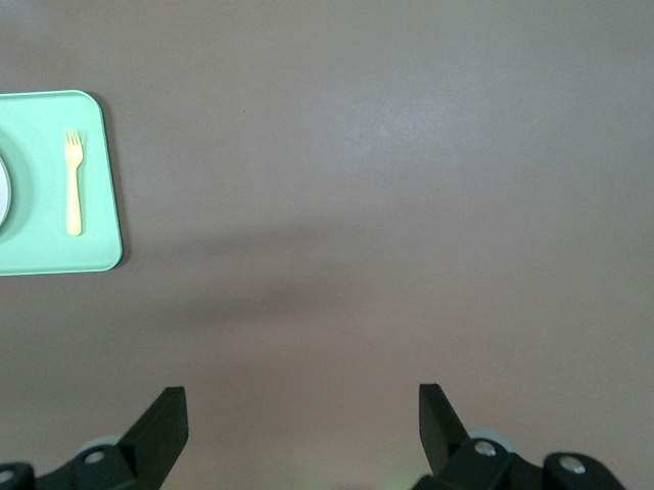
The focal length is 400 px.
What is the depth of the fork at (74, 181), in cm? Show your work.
Real span ≈ 15.7 cm
Edges: (74, 130), (74, 235)
Apparent span = 235 − 130 = 105 px
Distance = focal length × real span ÷ apparent span = 400 × 15.7 ÷ 105 = 59.8 cm
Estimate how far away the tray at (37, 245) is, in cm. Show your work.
Real span ≈ 26.9 cm
Edges: (54, 92), (61, 271)
Apparent span = √((61 − 54)² + (271 − 92)²) = 179 px
Distance = focal length × real span ÷ apparent span = 400 × 26.9 ÷ 179 = 60.1 cm
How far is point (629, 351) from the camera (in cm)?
61.9
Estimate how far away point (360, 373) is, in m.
0.64
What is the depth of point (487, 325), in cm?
61.7
